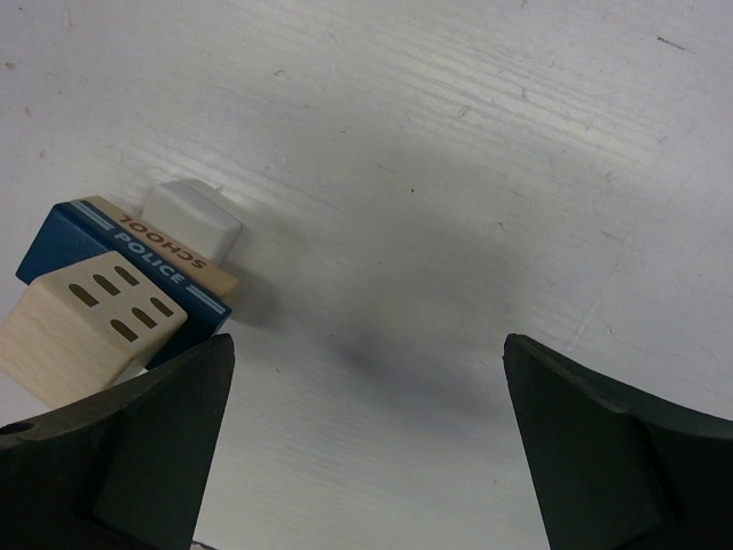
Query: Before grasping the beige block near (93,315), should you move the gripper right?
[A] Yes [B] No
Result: B
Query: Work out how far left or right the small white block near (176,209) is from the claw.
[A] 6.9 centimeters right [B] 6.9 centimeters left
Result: B
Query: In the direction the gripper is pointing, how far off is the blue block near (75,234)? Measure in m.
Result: 0.012 meters
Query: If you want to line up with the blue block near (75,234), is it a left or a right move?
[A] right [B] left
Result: B
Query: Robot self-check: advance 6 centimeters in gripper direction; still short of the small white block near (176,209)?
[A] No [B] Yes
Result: A
